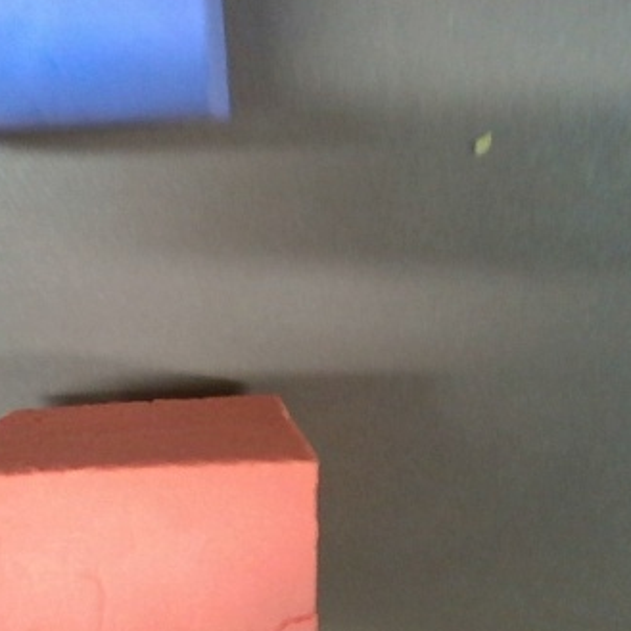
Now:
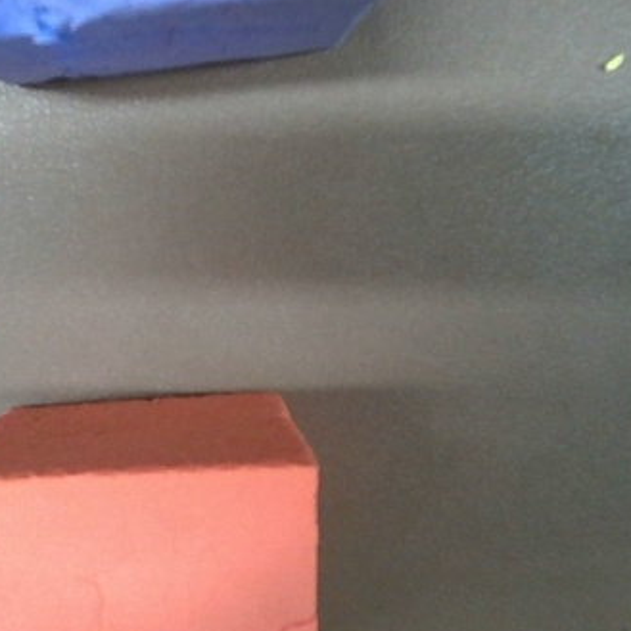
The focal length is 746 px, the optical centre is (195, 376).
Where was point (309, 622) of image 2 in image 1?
moved
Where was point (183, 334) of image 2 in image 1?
[90, 360]
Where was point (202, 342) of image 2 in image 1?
[107, 367]
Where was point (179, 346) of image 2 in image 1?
[87, 369]
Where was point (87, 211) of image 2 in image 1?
[7, 246]
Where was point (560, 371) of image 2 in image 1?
[429, 413]
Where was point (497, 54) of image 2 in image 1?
[376, 129]
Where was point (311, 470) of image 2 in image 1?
moved
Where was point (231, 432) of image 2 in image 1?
moved
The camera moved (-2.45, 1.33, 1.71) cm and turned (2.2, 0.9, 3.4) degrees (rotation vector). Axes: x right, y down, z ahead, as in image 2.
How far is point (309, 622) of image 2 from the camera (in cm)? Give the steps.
Match in image 1: it moved, so can't triangulate
Estimated depth ≈ 11.2 cm
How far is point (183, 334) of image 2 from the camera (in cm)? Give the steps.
Match in image 1: (90, 360)
Lens distortion: small
Without the rotation = (90, 360) rotated by (-2.2, -0.9, -3.4) degrees = (78, 395)
Shift in x = 78 − 183 = -105 px
Pixels from centre = 78 − 195 = -117 px
Depth = (focal length × move right − pixels from centre × move ahead) / shift = (746 × (-2.45) − (-117) × 1.71) / (-105) = (-1827.7 − (-200.07)) / (-105) = -1627.63 / (-105) = 15.5 cm
